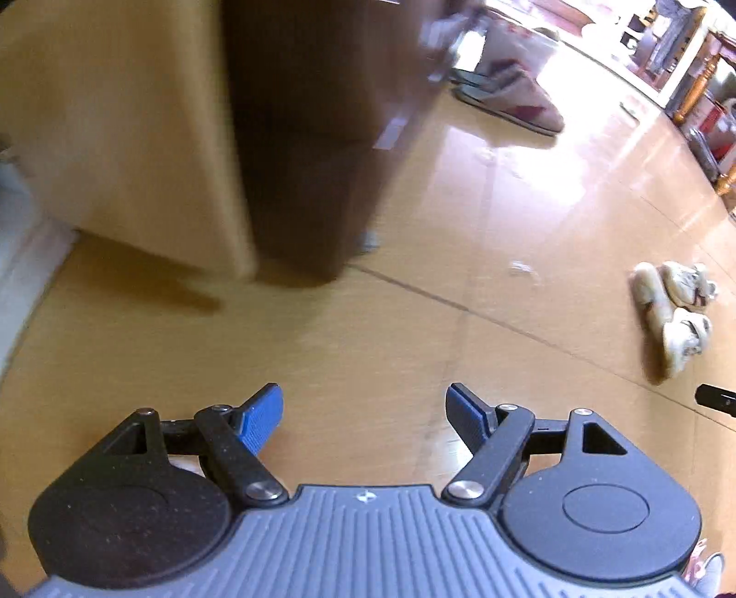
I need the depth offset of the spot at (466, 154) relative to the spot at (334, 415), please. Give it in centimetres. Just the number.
20.2
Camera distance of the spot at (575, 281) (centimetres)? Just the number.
43.0
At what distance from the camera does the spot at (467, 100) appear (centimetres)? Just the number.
59.4
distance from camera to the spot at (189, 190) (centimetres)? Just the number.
19.3
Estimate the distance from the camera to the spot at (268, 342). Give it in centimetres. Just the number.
33.5
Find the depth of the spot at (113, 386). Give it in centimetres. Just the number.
28.6
